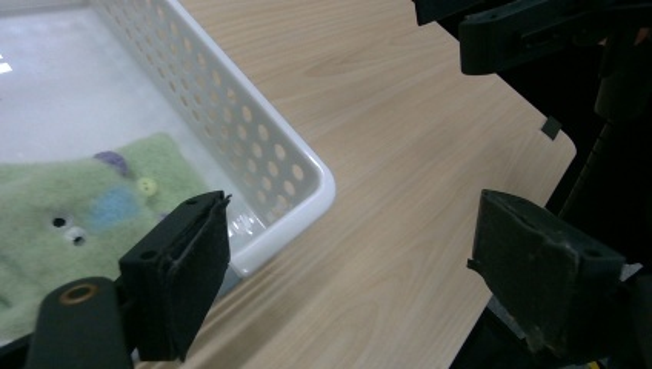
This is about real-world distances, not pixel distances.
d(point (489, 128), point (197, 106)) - 12 in
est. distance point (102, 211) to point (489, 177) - 13 in
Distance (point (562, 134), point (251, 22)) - 16 in
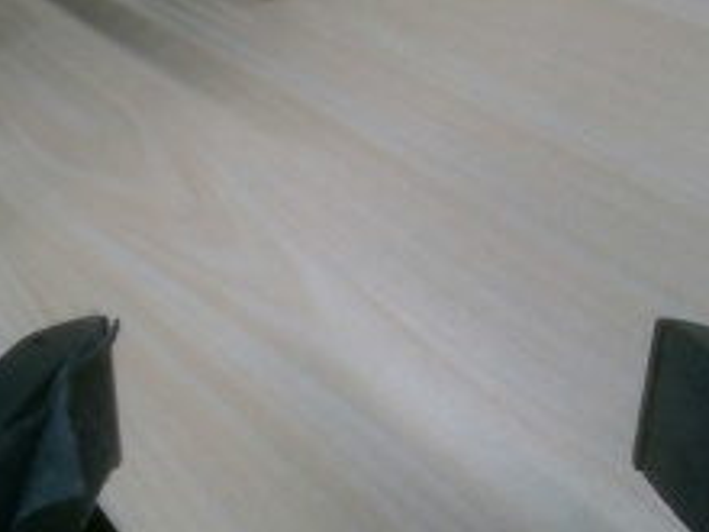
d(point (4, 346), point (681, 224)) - 7 in
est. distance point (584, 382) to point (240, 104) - 5 in
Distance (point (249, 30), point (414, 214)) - 4 in
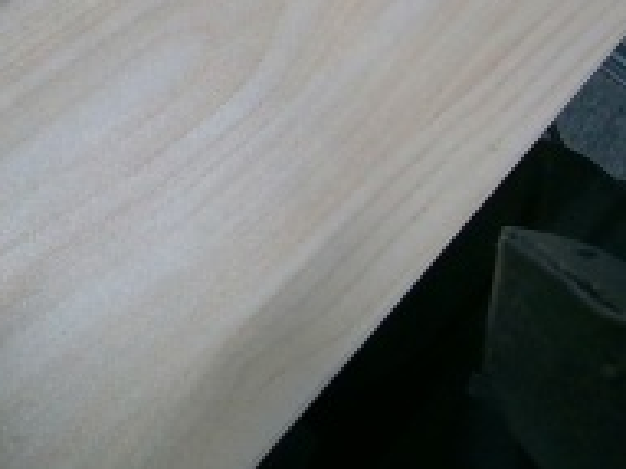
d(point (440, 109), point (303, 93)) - 1 in
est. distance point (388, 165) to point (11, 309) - 3 in
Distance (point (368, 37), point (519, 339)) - 3 in
